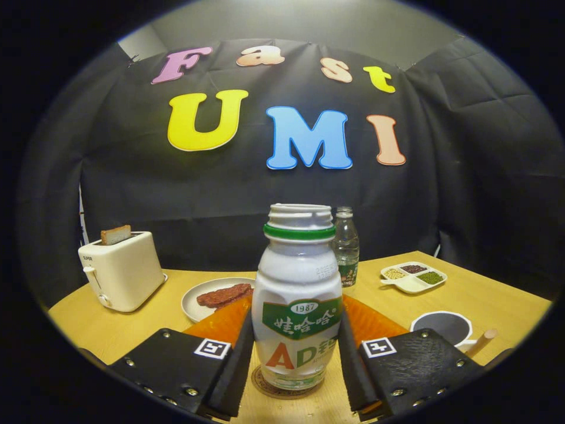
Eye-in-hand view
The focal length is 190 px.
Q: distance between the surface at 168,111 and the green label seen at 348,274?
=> 860 mm
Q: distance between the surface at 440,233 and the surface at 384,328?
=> 1098 mm
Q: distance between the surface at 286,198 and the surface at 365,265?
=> 369 mm
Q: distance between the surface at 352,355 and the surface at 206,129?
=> 758 mm
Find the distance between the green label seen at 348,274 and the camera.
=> 319 mm
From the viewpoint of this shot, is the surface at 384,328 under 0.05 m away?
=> no
